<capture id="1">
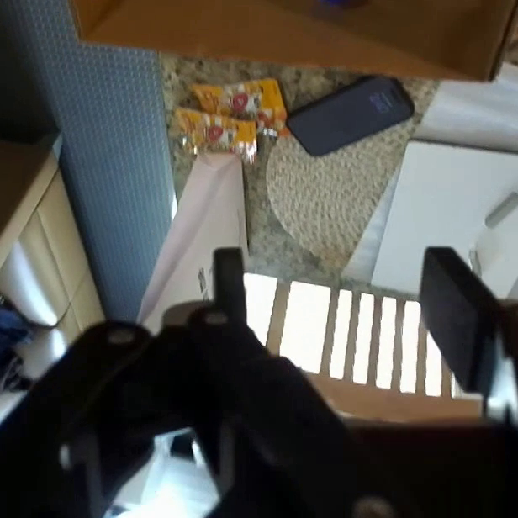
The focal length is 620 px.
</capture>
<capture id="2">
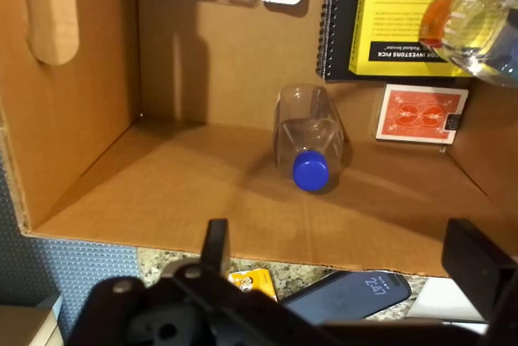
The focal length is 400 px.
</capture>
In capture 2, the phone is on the right.
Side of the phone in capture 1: right.
